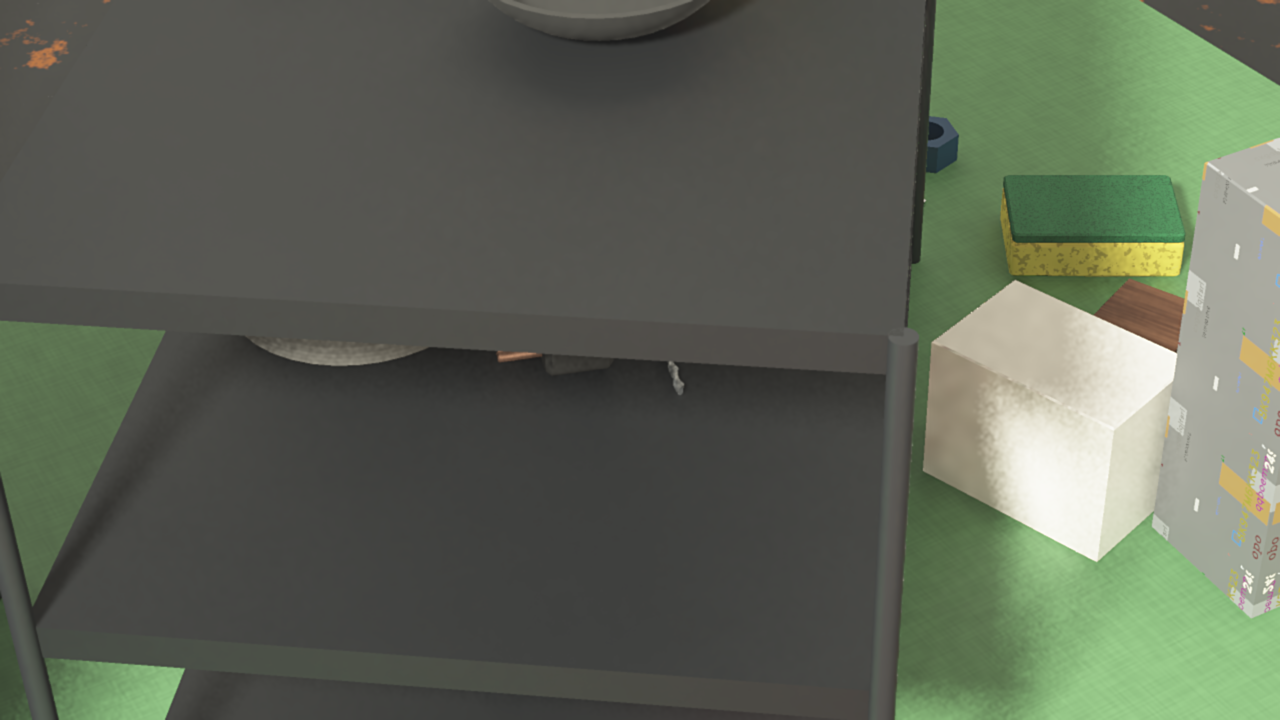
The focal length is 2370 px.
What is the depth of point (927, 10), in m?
1.154
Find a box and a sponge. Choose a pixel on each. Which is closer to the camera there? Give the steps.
Box: pixel (1050, 417), depth ~ 103.3 cm
Sponge: pixel (1091, 225), depth ~ 122.1 cm
Comparison: 103.3 < 122.1
Closer to the camera: box
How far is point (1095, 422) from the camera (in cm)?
101.6
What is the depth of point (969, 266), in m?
1.242
